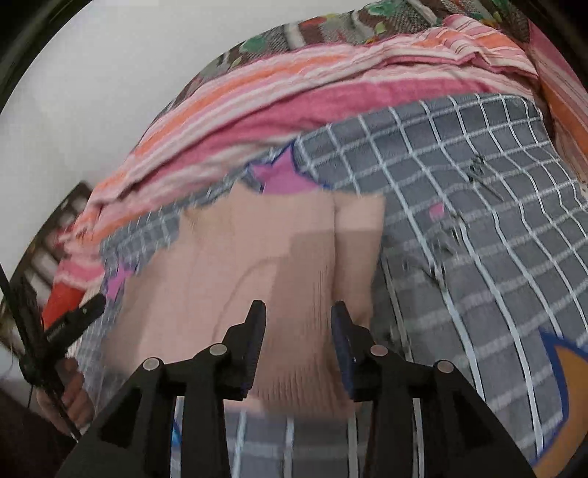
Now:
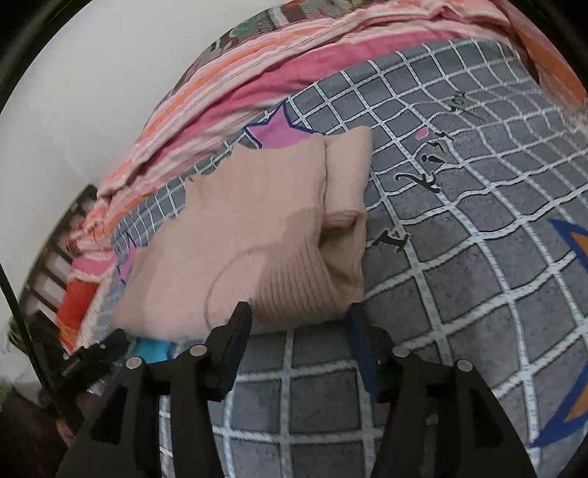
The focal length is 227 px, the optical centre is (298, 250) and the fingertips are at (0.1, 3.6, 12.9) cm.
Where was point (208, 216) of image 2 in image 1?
[204, 256]
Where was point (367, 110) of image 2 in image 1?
[381, 167]
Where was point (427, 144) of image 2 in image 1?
[441, 228]
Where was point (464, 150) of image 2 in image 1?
[477, 238]
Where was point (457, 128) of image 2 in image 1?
[473, 209]
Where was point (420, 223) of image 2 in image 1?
[422, 328]
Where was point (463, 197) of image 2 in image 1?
[466, 301]
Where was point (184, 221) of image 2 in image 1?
[178, 256]
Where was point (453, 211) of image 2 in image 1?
[454, 319]
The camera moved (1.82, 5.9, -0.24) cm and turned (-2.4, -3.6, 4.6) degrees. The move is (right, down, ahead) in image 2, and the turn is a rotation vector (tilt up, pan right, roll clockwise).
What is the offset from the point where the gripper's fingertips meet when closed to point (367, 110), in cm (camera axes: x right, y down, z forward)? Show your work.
Same point in image 1: (381, 167)
Lens distortion: too large to triangulate
Depth by eye ≈ 24.2 cm
Right of the camera ≈ 8.9 cm
Down from the camera ≈ -18.1 cm
Offset = (right, down, depth) − fingertips = (8.9, -18.1, 24.2) − (0.1, 3.6, 12.9) = (8.8, -21.7, 11.3) cm
If I closed now, would that point be between the fingertips? no
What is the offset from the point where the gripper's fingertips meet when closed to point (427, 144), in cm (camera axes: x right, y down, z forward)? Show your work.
Same point in image 1: (441, 228)
Lens distortion: too large to triangulate
Depth by eye ≈ 16.8 cm
Right of the camera ≈ 12.0 cm
Down from the camera ≈ -9.8 cm
Offset = (right, down, depth) − fingertips = (12.0, -9.8, 16.8) − (0.1, 3.6, 12.9) = (11.9, -13.4, 3.9) cm
If I closed now, would that point be between the fingertips? no
